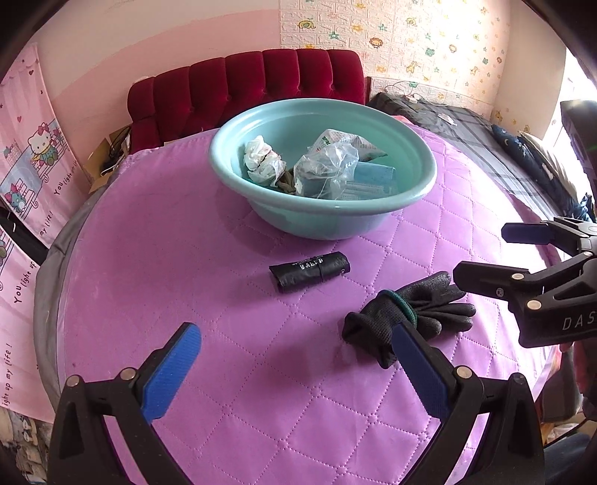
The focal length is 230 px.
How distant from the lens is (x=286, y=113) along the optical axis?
0.314 meters

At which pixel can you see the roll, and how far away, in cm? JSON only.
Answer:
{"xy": [309, 270], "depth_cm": 22.2}

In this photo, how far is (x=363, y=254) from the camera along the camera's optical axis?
0.260 metres

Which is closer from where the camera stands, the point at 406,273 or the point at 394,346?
the point at 394,346

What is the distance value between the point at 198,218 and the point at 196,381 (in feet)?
0.676

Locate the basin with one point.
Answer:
[324, 220]

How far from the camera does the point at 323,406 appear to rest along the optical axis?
0.571 ft

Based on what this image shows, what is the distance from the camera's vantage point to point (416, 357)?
3.22 inches

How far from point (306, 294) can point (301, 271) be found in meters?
0.029

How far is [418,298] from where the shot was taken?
195 mm

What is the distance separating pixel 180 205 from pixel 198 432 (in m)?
0.295

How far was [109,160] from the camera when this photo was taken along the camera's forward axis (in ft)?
2.791

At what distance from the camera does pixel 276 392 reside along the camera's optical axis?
18.2cm

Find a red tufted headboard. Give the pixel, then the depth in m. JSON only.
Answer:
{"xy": [261, 86], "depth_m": 0.877}

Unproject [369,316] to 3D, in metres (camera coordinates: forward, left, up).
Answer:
(0.178, -0.061, -0.048)

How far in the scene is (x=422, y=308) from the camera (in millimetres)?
191

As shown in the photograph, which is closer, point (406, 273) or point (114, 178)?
point (406, 273)

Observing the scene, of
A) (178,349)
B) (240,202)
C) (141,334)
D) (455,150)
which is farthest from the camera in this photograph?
(455,150)

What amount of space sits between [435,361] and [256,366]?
6.48 inches

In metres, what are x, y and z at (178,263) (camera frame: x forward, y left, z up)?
(0.253, 0.141, -0.006)
